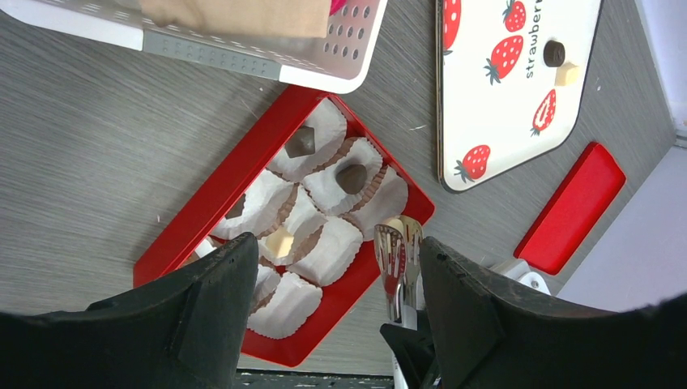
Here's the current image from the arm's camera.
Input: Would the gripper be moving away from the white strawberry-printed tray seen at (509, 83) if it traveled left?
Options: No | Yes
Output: Yes
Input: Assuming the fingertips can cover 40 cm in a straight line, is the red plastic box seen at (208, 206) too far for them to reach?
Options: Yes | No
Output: No
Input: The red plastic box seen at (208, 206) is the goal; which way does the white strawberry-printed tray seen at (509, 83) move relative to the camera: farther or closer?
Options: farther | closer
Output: closer
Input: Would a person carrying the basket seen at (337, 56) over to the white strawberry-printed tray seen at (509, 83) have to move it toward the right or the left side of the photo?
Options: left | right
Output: right
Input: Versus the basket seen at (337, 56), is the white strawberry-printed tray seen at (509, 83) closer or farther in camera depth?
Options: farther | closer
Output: farther
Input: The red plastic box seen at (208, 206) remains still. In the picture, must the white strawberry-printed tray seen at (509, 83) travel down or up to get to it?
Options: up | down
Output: down
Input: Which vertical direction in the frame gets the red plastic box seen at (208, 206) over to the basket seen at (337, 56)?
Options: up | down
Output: up
